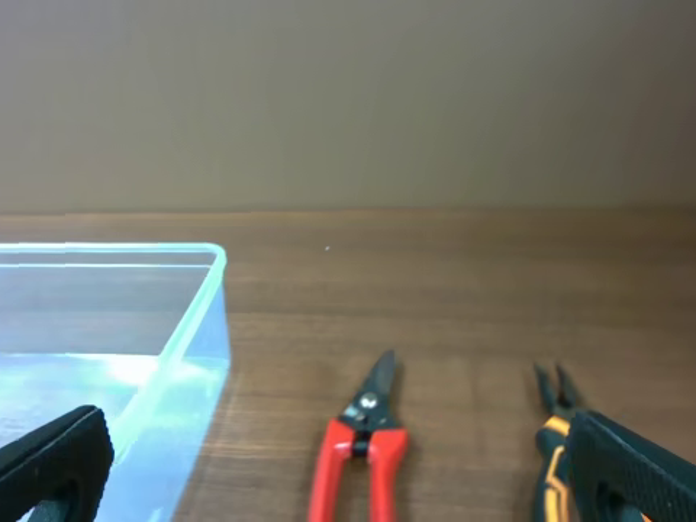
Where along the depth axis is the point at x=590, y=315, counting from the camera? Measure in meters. 0.400 meters
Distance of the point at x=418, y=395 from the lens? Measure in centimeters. 32.9 centimeters
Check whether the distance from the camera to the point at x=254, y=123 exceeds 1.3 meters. No
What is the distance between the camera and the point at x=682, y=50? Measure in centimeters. 49.9 centimeters
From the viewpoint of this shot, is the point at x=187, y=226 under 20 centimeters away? No
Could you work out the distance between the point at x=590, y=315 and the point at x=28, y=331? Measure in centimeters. 45.7 centimeters
